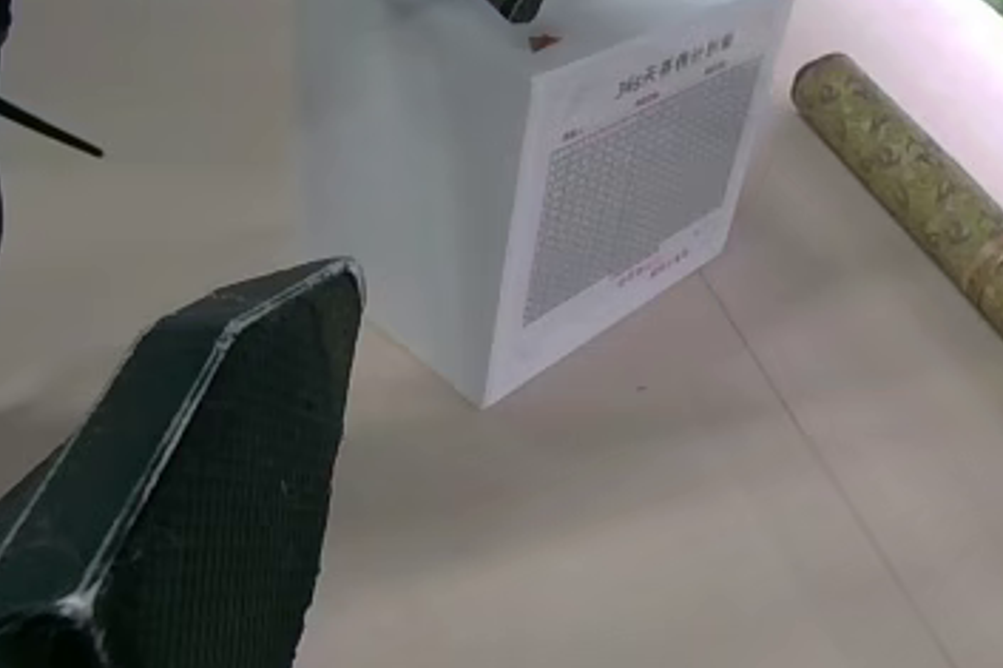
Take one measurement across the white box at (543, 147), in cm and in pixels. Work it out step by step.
Physical size ≈ 18.8 cm
Opposite edges: (308, 207), (765, 91)
Size in pixels = √((765 - 308)² + (207 - 91)²) = 471 px
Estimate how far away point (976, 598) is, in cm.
39.0
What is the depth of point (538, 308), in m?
0.407
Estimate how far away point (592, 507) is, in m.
0.394
